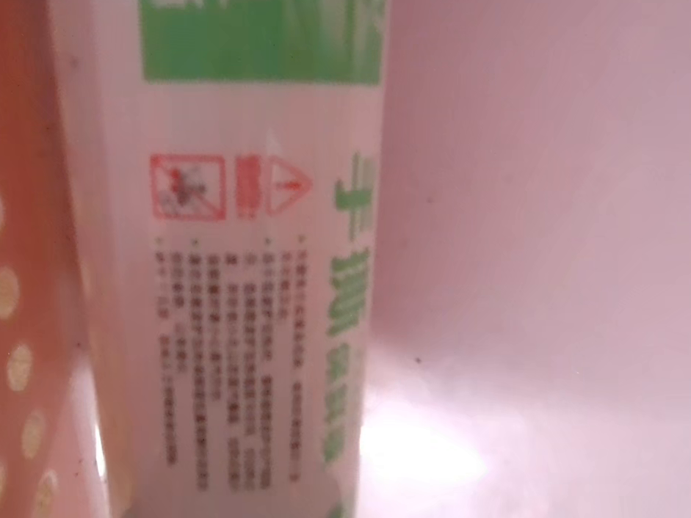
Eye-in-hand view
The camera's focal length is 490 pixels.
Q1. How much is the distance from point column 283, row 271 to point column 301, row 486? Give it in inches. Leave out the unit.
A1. 1.3

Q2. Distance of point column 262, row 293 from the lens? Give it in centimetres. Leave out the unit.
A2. 6.4

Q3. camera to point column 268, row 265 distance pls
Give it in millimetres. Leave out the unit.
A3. 64

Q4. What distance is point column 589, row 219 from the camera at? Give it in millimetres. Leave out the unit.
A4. 115

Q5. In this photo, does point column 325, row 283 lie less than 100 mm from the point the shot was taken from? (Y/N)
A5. Y

